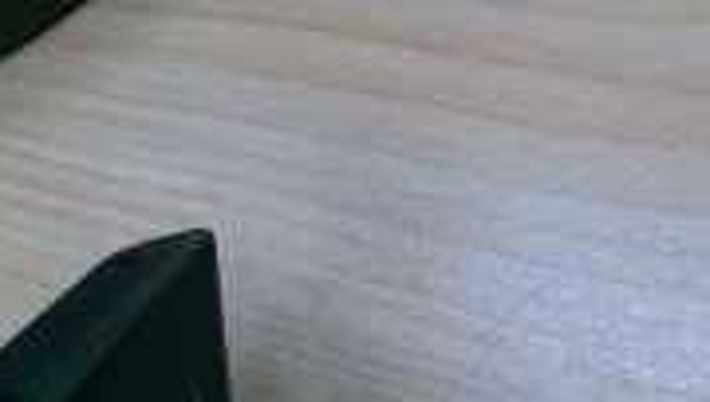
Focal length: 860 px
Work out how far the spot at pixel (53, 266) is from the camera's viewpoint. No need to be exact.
117 millimetres
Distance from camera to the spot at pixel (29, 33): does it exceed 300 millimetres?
Nope
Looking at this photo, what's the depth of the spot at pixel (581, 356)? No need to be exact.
101 millimetres
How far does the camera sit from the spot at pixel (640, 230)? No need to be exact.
108 millimetres
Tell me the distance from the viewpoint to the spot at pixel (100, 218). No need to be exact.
120 millimetres
